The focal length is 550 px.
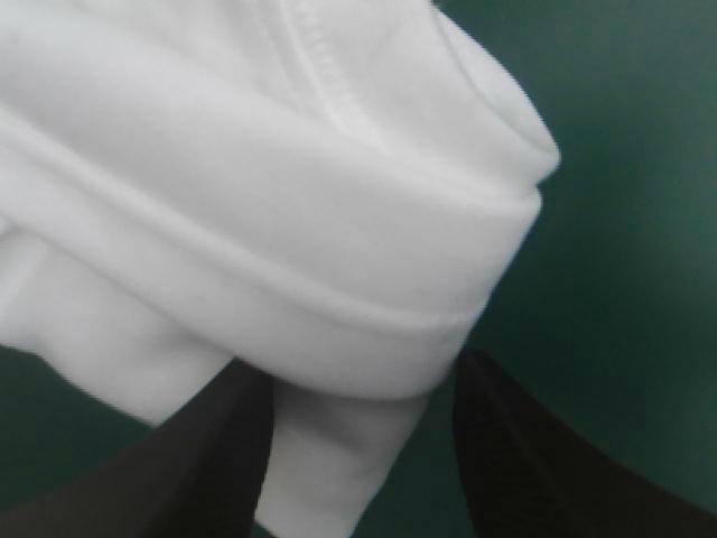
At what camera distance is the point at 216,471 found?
0.265 ft

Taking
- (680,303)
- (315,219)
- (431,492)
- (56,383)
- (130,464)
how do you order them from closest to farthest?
1. (130,464)
2. (315,219)
3. (680,303)
4. (431,492)
5. (56,383)

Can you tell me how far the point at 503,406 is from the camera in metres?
0.093

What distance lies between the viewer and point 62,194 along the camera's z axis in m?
0.105

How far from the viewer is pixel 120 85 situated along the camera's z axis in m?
0.095

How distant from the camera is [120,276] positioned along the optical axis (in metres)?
0.105

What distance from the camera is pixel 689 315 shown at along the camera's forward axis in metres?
0.117

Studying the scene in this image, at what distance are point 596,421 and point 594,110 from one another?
0.069 meters

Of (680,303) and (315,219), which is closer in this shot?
(315,219)

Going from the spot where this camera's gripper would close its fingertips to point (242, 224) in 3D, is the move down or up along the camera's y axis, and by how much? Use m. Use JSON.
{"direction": "up", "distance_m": 0.035}

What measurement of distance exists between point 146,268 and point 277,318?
0.087 feet

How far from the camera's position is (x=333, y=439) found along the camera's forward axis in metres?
0.124

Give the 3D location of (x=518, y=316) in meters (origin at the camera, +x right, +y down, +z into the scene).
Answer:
(0.037, 0.017, 0.129)

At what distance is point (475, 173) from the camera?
97 millimetres

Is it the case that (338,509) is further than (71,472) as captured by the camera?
No

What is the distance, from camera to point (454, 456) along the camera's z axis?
14.6cm

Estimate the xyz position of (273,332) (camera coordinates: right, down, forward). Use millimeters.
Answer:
(-15, 17, 102)

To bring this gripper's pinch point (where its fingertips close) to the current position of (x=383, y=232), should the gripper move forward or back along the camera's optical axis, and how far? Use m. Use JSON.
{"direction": "back", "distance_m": 0.027}

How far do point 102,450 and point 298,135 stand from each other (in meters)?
0.159

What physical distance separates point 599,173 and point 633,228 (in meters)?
0.014

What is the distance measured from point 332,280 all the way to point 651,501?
5.6 centimetres

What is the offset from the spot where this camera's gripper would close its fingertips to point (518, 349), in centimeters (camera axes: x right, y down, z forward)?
(3.6, -0.7, 0.8)

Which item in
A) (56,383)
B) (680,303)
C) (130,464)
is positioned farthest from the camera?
(56,383)

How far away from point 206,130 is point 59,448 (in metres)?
0.166

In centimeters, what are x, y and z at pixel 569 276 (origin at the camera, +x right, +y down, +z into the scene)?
(4.7, 0.7, 12.4)

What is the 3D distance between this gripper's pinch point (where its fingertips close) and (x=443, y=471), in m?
0.044

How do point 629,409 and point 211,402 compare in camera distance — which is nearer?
point 211,402
